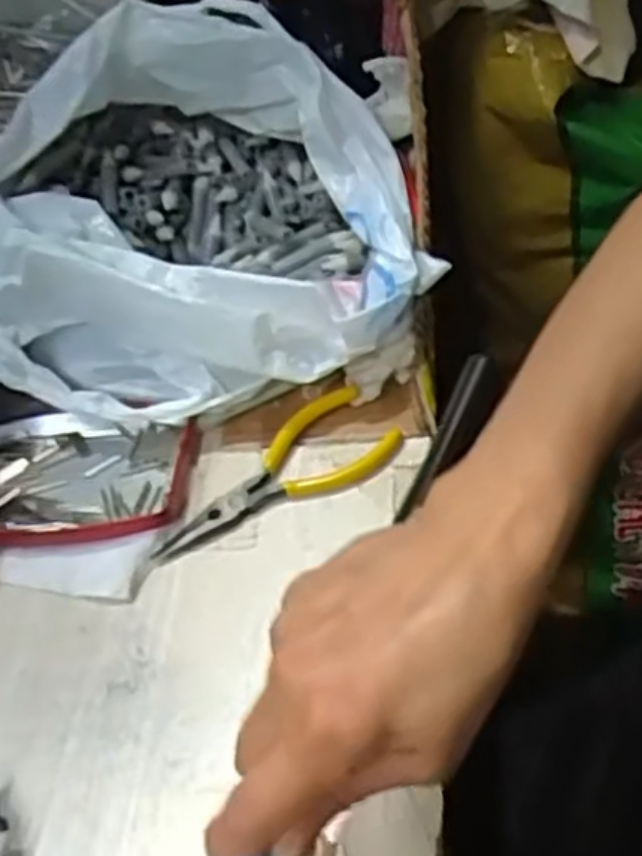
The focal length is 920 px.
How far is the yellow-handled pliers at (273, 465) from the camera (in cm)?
45.0
